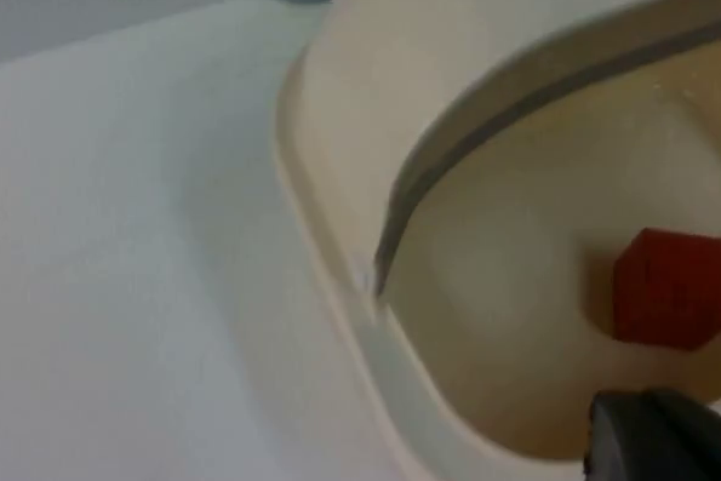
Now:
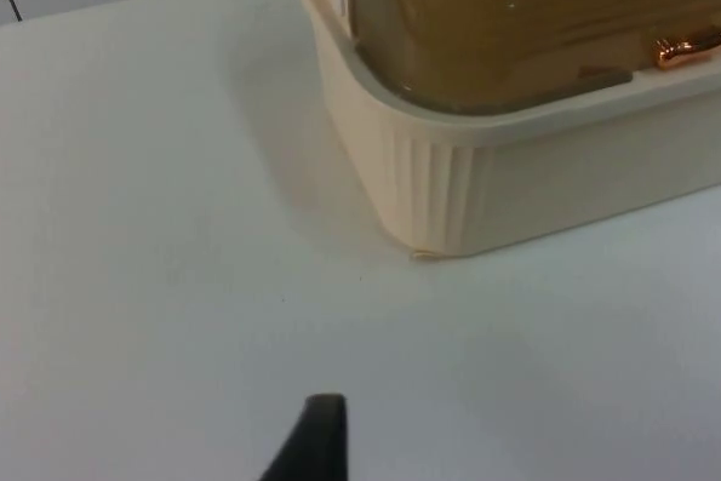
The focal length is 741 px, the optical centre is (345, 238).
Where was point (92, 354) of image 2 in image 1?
out of view
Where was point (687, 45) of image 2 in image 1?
out of view
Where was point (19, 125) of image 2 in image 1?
out of view
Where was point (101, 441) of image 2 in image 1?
out of view
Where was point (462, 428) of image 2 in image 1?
out of view
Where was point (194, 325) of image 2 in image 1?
out of view
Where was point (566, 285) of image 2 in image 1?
out of view
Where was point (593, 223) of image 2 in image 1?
hidden
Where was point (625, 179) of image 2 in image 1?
hidden
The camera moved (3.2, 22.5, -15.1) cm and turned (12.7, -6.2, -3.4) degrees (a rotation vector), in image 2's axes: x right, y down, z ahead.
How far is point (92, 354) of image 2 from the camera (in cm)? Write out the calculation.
Match in image 1: out of view, so can't triangulate
Depth: about 46.5 cm
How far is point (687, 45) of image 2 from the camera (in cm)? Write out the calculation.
Match in image 1: out of view, so can't triangulate
Depth: about 41.7 cm
